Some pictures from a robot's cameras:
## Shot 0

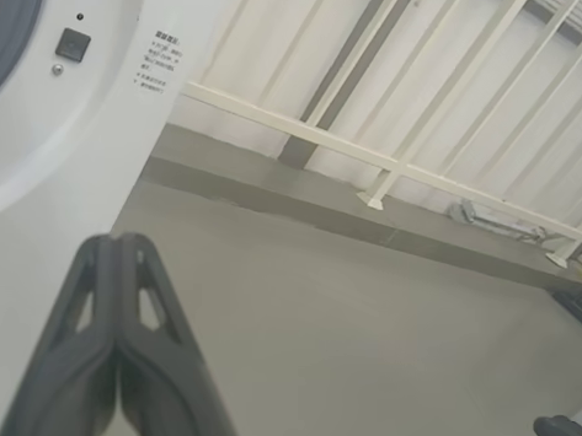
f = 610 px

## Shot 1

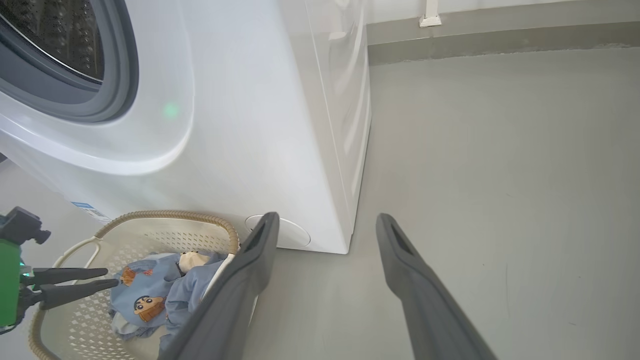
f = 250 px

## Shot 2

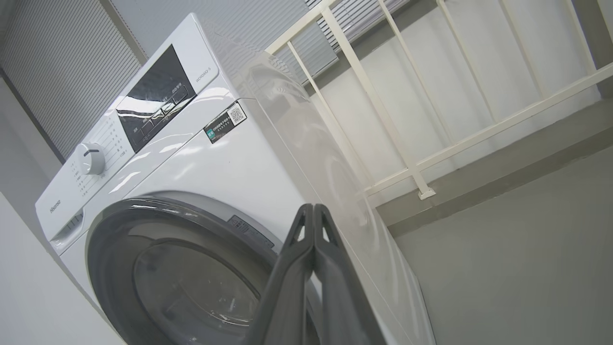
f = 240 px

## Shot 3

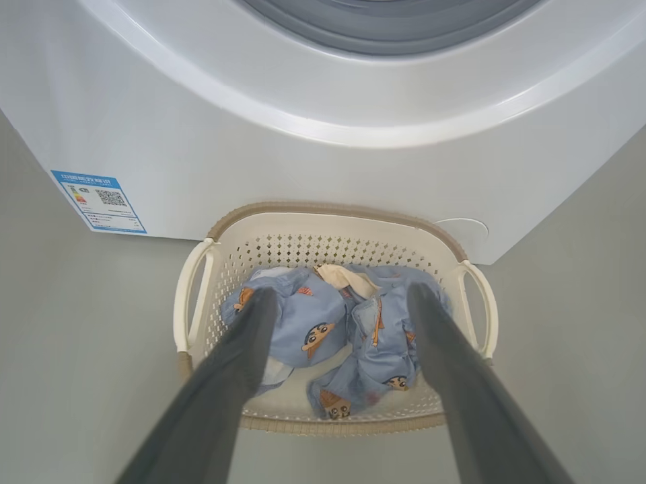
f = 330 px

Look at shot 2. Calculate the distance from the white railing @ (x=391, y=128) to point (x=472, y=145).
0.36m

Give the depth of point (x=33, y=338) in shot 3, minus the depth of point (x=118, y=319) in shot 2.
-0.07m

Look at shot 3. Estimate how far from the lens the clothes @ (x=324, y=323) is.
0.37m

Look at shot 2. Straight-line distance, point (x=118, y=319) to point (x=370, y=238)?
0.54m

